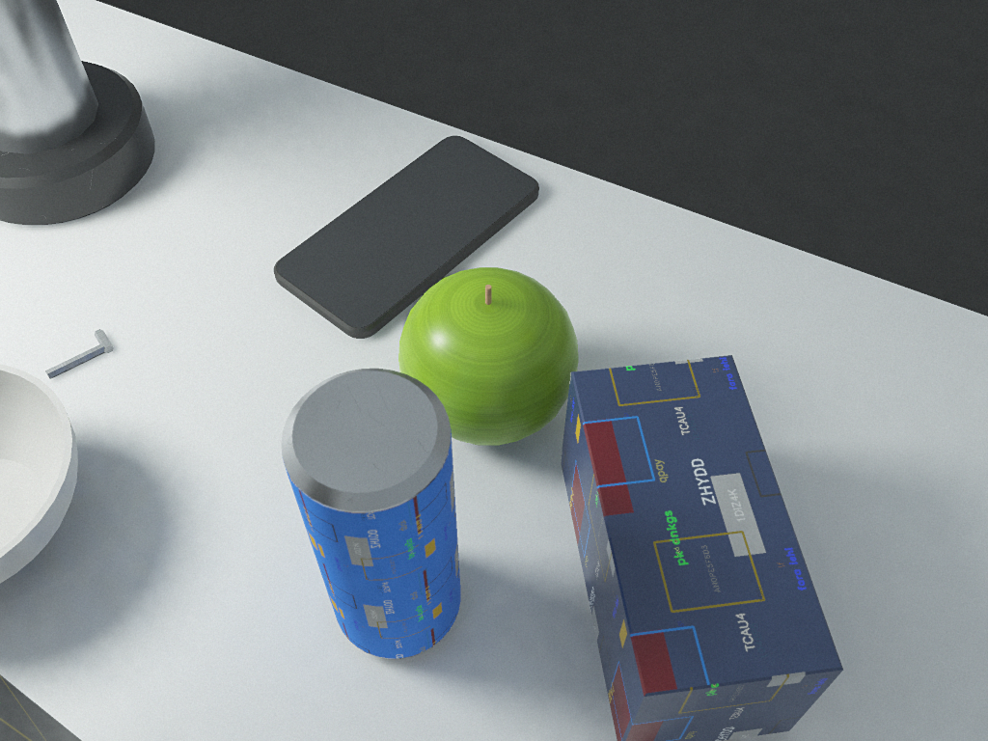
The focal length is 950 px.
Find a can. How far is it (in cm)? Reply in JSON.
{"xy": [378, 507], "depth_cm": 28.3}
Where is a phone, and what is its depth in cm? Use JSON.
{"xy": [405, 235], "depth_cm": 51.8}
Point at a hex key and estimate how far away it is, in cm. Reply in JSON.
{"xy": [83, 356], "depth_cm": 47.4}
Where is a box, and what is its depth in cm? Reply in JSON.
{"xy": [690, 556], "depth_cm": 33.7}
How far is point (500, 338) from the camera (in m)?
0.395
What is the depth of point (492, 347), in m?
0.394
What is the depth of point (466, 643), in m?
0.392
